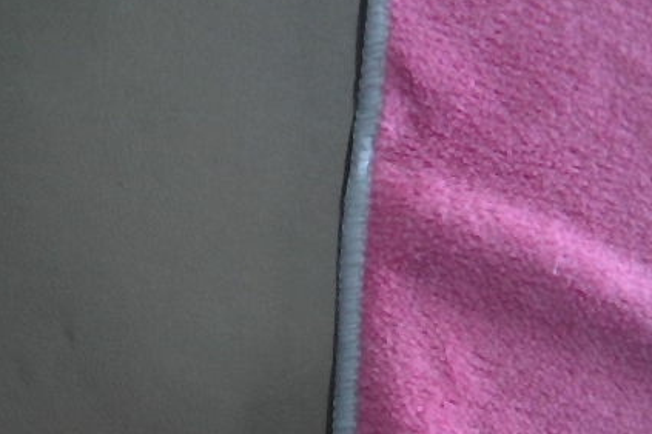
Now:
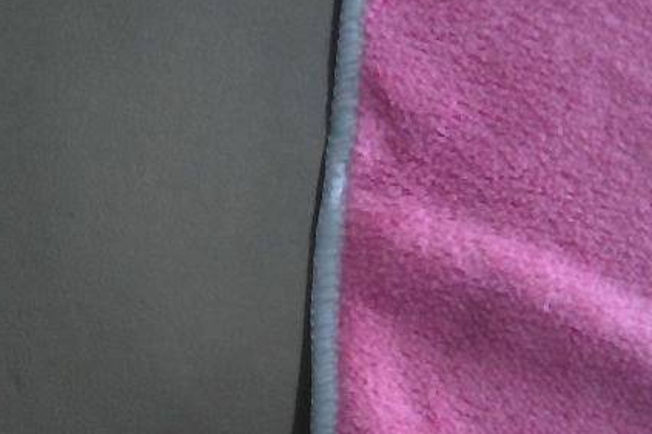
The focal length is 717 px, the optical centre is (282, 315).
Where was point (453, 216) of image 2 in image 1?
[471, 187]
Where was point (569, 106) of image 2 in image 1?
[577, 87]
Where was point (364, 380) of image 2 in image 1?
[383, 340]
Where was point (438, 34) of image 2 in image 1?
[458, 18]
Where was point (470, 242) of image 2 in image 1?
[486, 211]
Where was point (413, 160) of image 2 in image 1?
[434, 135]
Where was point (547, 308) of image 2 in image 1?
[556, 272]
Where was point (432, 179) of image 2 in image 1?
[451, 152]
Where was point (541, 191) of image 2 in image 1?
[551, 165]
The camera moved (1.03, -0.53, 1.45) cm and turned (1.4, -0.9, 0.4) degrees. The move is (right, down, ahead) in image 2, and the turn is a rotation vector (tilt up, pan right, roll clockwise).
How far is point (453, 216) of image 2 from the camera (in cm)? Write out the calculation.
In image 1: (471, 187)
Lens distortion: small
With the camera's turn undone = (471, 187) rotated by (-1.4, 0.9, -0.4) degrees = (481, 203)
Shift in x = 481 - 453 = 28 px
Pixels from centre = 481 - 282 = 199 px
Depth = (focal length * move right - pixels from centre * move ahead) / shift = (717 * 1.03 - 199 * 1.45) / 28 = (738.51 - 288.55) / 28 = 449.96 / 28 = 16.1 cm
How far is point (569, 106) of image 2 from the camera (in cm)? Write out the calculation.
In image 1: (577, 87)
Lens distortion: small
With the camera's turn undone = (577, 87) rotated by (-1.4, 0.9, -0.4) degrees = (586, 103)
Shift in x = 586 - 569 = 17 px
Pixels from centre = 586 - 282 = 304 px
Depth = (focal length * move right - pixels from centre * move ahead) / shift = (717 * 1.03 - 304 * 1.45) / 17 = (738.51 - 440.8) / 17 = 297.71 / 17 = 17.5 cm
